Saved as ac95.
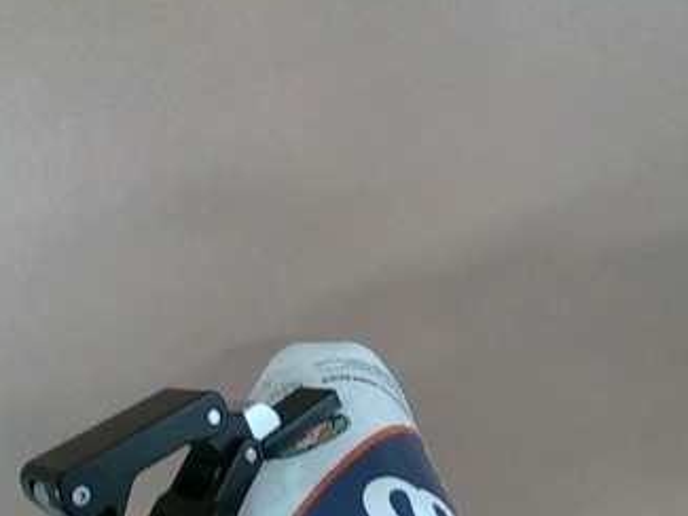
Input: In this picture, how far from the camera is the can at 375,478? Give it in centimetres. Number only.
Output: 24.4
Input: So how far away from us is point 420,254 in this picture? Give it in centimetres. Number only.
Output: 46.4
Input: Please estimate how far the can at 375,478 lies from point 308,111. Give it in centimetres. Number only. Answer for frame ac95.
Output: 25.4
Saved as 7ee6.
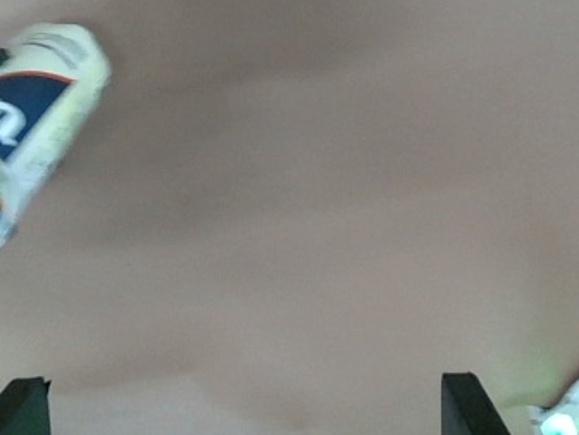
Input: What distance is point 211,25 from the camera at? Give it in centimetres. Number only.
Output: 53.9
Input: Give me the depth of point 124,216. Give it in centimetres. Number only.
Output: 65.2
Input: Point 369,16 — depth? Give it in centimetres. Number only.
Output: 52.2
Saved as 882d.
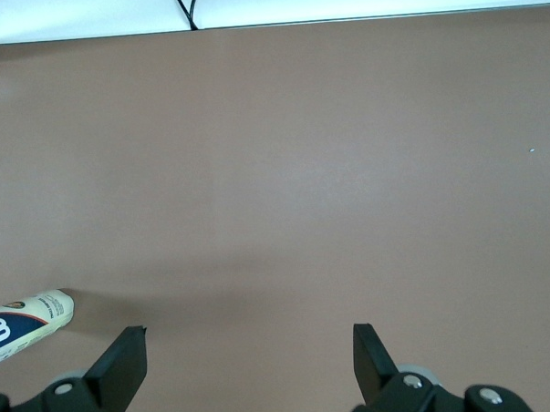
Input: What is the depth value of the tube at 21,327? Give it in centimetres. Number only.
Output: 49.3
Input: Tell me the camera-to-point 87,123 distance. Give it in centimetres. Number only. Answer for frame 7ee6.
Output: 60.1
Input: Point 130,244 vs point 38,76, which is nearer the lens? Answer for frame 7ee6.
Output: point 38,76
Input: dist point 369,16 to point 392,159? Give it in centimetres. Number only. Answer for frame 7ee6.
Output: 13.1
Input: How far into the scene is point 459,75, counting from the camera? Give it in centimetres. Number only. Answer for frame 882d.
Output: 64.1
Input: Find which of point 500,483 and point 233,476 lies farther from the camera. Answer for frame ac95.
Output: point 500,483
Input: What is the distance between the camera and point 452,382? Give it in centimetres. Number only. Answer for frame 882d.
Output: 63.2
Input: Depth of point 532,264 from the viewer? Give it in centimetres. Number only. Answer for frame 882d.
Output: 63.4
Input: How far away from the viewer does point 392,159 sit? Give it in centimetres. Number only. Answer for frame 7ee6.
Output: 58.8
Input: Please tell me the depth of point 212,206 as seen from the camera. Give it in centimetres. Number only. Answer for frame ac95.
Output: 46.9
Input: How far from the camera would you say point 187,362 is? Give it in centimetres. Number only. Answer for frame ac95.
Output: 49.6
